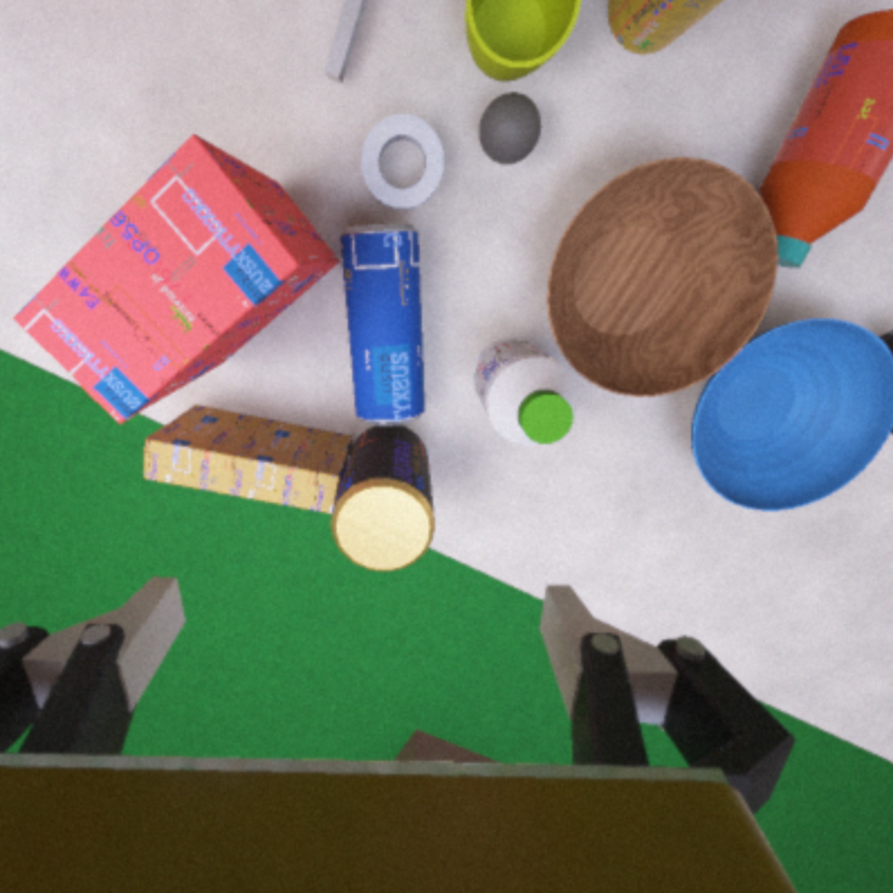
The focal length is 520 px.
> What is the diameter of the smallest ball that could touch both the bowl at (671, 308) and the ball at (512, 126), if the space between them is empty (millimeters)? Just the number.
53
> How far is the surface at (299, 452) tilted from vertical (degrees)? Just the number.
0
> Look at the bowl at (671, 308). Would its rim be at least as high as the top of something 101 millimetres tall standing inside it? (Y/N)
N
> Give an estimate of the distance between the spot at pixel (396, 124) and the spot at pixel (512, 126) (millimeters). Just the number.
75
